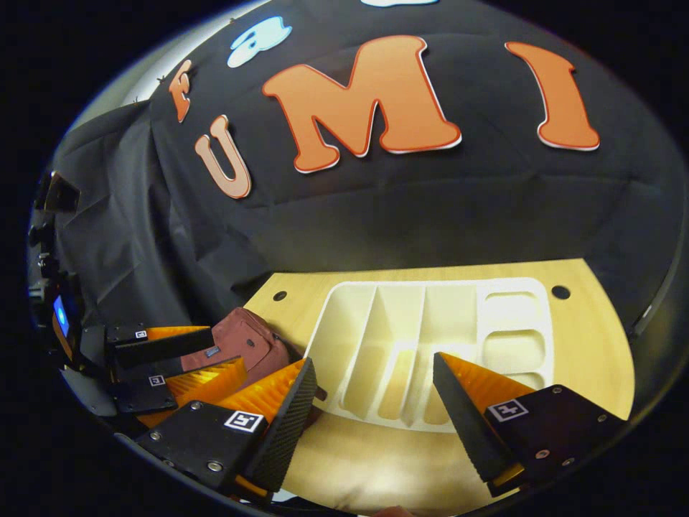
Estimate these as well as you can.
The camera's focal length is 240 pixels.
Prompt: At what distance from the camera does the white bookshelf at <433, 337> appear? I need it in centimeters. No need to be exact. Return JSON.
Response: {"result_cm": 39}

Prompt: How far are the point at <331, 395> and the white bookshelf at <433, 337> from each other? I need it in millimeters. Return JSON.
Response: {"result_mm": 229}

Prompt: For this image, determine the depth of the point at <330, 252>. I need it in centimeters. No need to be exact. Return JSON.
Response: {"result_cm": 69}

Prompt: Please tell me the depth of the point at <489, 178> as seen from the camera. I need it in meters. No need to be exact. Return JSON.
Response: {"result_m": 0.37}

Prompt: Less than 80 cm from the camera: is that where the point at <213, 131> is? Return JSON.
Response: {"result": true}

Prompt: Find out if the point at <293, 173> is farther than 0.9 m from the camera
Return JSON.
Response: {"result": false}

